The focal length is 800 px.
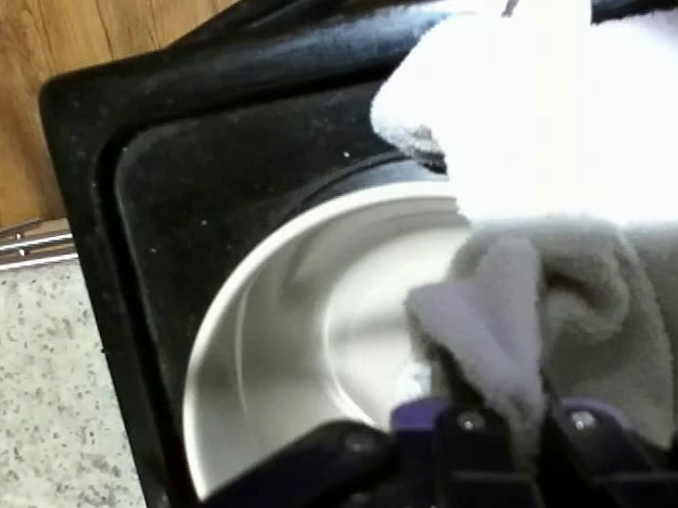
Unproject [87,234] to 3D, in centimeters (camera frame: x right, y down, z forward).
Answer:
(-10.4, -0.8, 32.8)

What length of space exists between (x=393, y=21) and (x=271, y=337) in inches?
4.68

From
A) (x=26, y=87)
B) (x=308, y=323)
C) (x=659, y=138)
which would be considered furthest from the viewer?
(x=26, y=87)

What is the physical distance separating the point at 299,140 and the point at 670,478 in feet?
0.730

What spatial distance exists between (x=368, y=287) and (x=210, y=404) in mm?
73

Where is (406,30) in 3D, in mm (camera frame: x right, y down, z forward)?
(23, -77, 282)

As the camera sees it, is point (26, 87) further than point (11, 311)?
Yes

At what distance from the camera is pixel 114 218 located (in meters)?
0.328

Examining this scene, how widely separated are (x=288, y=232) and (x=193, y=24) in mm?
1085

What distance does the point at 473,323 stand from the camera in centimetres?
15.8

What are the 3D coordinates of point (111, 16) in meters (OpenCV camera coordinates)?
(-0.356, -0.369, 1.263)

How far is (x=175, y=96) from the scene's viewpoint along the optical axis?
30.6cm

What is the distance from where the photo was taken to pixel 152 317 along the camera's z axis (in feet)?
1.104

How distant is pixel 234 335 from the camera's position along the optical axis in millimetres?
255

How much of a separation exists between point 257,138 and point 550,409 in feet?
0.655

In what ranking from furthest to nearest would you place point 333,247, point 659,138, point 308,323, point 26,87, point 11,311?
point 26,87 > point 11,311 > point 308,323 > point 333,247 > point 659,138

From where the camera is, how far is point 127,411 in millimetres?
345

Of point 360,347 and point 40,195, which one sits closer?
point 360,347

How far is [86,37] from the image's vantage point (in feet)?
4.208

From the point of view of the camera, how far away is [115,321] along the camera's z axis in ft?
1.099

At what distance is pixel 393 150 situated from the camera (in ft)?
0.977

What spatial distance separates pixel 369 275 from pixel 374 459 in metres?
0.172

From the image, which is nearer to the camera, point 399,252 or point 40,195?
point 399,252
